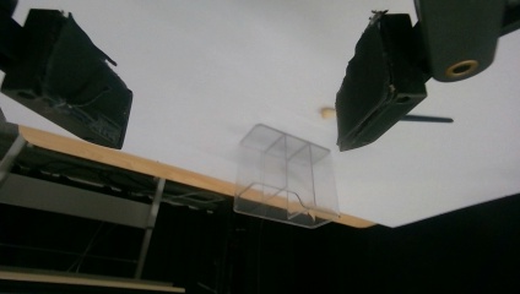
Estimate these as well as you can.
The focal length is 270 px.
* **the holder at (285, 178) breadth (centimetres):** 13.4
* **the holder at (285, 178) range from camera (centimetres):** 32.4
